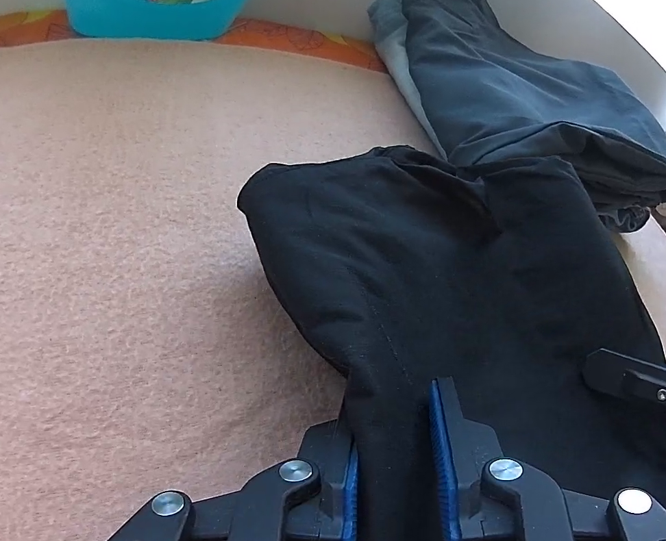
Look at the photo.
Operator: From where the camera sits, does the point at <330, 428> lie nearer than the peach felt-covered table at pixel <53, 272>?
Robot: Yep
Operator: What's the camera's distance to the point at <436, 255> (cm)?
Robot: Roughly 16 cm
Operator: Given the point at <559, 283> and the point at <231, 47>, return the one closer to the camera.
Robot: The point at <559, 283>
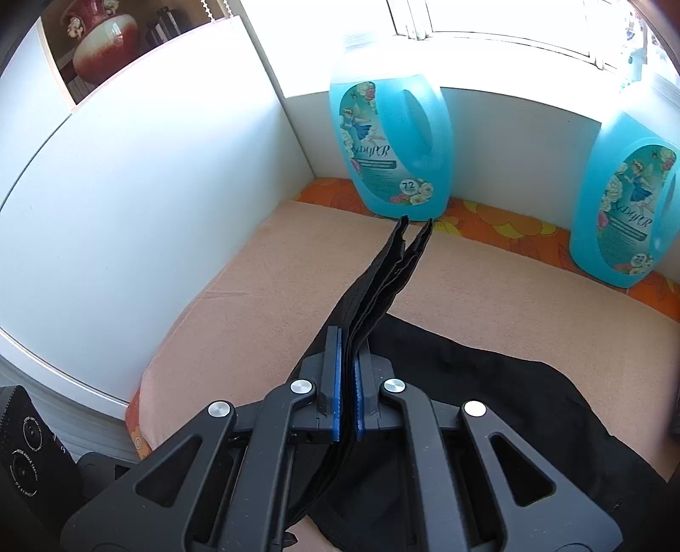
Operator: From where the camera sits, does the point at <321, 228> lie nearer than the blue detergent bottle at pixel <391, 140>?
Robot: Nope
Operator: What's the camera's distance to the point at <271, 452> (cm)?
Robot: Roughly 5 cm
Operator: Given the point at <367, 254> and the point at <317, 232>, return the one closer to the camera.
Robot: The point at <367, 254>
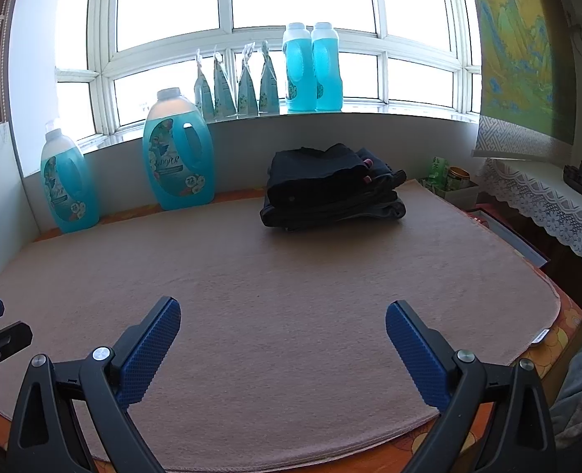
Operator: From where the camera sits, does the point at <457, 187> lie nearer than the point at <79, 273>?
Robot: Nope
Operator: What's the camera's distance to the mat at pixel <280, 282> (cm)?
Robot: Roughly 33 cm
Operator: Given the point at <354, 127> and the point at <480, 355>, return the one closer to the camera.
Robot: The point at <480, 355>
